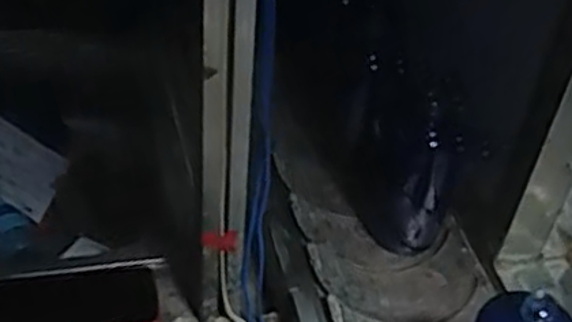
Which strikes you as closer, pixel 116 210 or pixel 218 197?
pixel 218 197

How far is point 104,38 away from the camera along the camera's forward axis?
4.033 ft

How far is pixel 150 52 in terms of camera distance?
1.255 m

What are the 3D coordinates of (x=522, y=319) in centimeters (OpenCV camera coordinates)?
(18.1, 12.2, 66.2)

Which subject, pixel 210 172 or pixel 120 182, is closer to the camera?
pixel 210 172

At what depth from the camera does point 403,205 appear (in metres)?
0.917

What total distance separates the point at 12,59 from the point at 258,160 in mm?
589

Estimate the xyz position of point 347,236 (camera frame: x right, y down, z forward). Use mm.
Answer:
(68, 83, 937)

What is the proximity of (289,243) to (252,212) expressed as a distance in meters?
0.147

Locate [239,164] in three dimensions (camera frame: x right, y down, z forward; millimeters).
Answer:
(-41, 3, 738)

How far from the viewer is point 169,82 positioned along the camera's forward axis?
128.8 centimetres

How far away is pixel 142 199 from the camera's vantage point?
1187mm

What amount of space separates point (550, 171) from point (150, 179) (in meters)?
0.570

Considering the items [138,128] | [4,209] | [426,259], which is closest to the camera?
[426,259]

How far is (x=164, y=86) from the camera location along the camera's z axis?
1.289 meters

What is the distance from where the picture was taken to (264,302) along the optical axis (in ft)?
2.846

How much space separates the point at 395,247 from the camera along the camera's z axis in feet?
3.063

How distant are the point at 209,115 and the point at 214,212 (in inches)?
4.26

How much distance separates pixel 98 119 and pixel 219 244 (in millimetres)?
561

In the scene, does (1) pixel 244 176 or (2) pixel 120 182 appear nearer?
(1) pixel 244 176

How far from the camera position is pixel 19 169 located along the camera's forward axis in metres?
1.125

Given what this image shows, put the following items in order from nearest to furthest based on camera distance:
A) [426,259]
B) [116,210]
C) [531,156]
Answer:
[531,156] < [426,259] < [116,210]

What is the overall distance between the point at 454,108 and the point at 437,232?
154 millimetres
